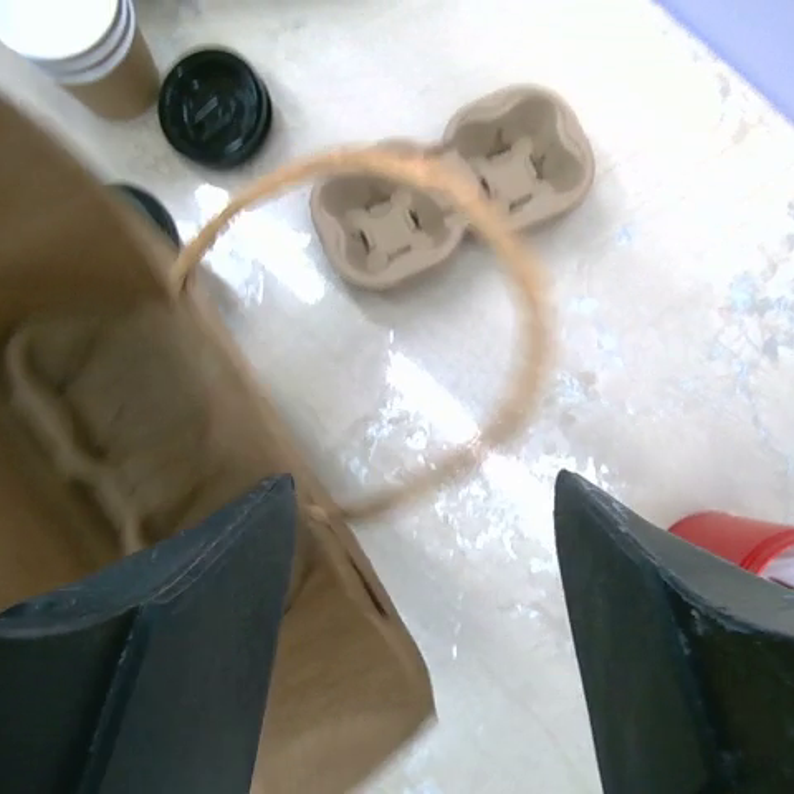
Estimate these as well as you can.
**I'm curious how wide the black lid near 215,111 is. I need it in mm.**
About 87 millimeters.

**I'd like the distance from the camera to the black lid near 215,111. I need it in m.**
About 0.521 meters.

